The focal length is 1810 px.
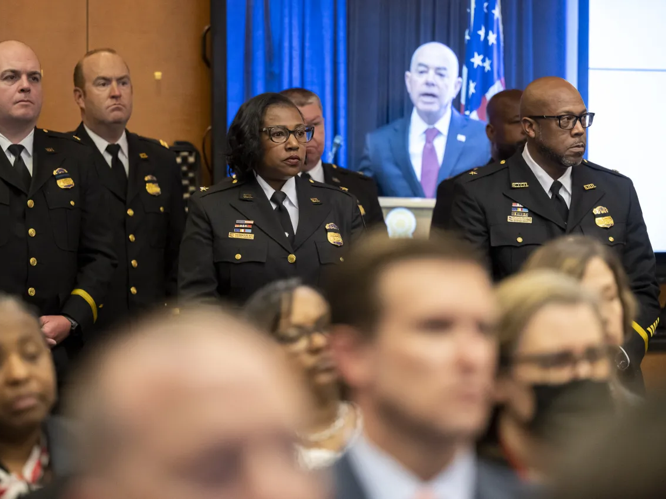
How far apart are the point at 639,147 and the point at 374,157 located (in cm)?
166

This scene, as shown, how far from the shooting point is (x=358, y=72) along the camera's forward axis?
386 inches

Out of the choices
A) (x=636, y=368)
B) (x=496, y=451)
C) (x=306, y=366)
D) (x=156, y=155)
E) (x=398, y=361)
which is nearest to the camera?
(x=398, y=361)

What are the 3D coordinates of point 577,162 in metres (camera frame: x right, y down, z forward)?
(0.95, -0.34, 7.03)

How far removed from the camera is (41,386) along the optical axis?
3553mm

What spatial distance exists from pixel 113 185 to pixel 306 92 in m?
1.14

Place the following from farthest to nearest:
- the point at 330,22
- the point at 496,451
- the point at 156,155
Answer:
the point at 330,22, the point at 156,155, the point at 496,451

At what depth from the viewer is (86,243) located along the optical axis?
23.1ft

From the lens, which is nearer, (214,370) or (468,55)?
(214,370)

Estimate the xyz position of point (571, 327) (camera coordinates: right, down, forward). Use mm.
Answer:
(391, 128, 2970)

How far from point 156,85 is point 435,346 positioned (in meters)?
7.90

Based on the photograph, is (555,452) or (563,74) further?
(563,74)

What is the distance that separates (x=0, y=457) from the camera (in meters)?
3.43

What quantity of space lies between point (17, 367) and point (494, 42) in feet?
22.7

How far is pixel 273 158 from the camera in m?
6.40

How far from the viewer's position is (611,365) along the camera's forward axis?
3.38 meters

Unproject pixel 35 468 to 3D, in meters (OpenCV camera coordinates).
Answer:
(-0.56, 0.41, 3.38)

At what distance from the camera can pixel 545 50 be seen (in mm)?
10261

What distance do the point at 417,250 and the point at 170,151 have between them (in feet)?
20.4

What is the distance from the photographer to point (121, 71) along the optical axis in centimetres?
815

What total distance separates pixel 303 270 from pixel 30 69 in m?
1.33

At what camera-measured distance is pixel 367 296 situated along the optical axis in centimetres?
234

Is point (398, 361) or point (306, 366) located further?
point (306, 366)
